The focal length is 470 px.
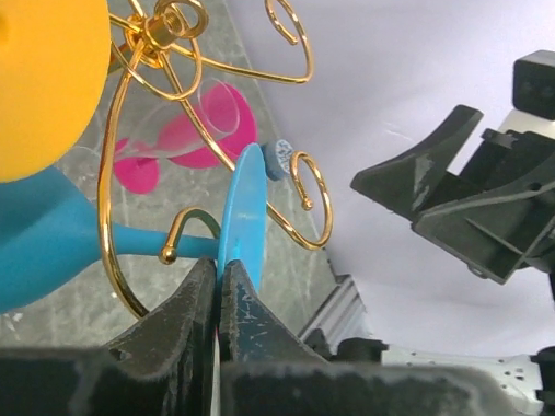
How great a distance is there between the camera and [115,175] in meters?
0.557

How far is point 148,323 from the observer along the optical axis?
3.47 inches

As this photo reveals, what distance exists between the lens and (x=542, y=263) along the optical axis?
400 mm

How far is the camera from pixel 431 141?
36.9 cm

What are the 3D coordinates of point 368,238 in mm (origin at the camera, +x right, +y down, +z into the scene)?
(178, 59, 954)

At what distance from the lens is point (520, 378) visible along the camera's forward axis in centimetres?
61.5

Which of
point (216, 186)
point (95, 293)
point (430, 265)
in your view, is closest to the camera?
point (95, 293)

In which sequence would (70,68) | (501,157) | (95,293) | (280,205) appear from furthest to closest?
(280,205) → (95,293) → (501,157) → (70,68)

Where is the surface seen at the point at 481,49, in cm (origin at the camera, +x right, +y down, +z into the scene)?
(31.6, -24.7, 75.8)

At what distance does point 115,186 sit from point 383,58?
1.705 feet

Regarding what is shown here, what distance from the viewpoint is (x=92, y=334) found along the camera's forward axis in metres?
0.482

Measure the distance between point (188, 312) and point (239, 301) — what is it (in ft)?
0.038

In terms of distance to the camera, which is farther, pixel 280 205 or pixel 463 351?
pixel 463 351

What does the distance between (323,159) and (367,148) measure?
0.297ft

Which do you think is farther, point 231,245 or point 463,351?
point 463,351

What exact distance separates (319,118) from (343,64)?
0.111m

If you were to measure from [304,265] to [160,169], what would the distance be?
357 millimetres

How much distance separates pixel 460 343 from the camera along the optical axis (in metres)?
0.935

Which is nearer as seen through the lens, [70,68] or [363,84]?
[70,68]

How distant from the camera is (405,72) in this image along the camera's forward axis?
0.818 metres

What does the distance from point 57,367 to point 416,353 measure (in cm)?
101.7

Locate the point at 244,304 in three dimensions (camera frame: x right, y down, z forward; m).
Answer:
(-0.007, 0.020, 0.100)

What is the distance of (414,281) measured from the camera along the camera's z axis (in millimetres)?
940
